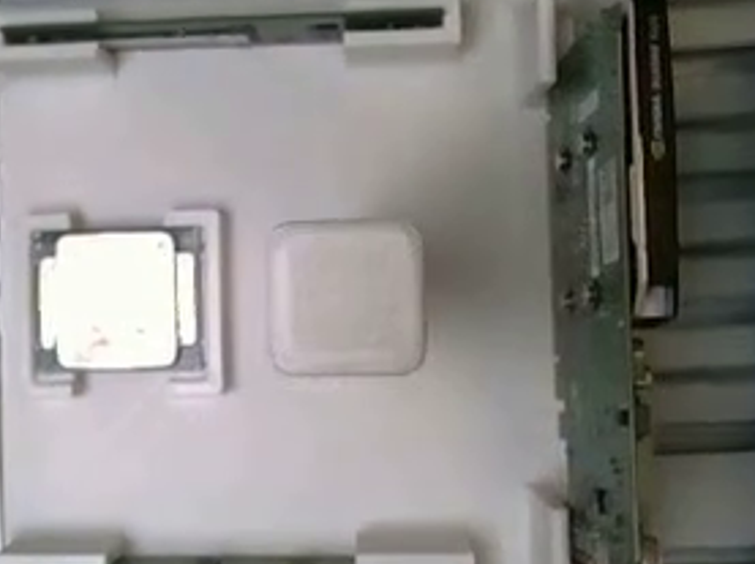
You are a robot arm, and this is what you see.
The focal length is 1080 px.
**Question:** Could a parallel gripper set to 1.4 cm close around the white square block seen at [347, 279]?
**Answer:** No.

